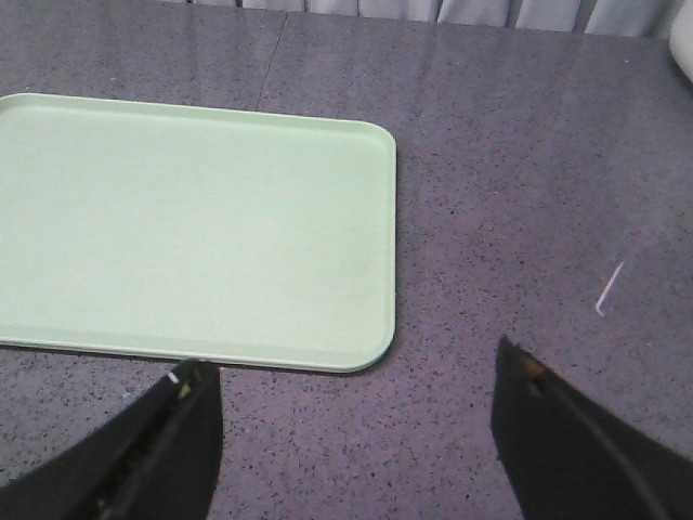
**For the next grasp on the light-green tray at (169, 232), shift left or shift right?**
left

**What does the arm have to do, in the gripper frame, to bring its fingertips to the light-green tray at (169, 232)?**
left 13.6 centimetres, down 6.0 centimetres, forward 28.2 centimetres

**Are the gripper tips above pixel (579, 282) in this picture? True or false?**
false

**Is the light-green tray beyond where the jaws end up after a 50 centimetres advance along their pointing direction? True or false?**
false

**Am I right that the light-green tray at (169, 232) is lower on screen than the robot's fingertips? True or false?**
false

